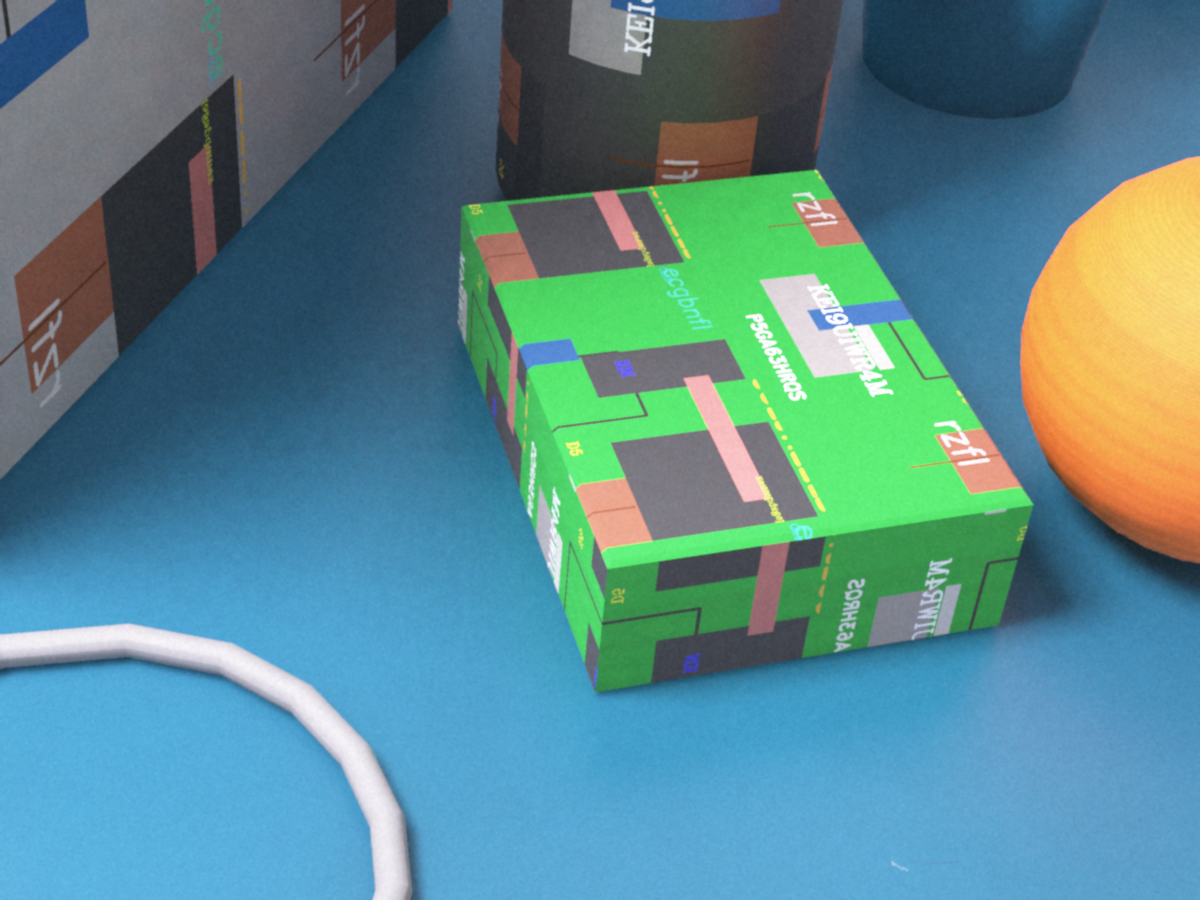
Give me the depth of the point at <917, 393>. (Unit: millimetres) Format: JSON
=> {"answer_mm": 313}
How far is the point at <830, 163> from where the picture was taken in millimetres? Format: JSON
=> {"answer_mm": 413}
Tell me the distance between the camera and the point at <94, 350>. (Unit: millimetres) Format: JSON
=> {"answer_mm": 339}
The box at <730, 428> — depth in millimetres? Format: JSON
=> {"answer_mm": 303}
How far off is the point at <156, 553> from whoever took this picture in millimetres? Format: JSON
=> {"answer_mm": 313}
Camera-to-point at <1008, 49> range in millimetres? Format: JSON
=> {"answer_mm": 417}
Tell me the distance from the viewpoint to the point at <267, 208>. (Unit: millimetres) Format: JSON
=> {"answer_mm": 386}
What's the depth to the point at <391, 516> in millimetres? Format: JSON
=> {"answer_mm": 323}
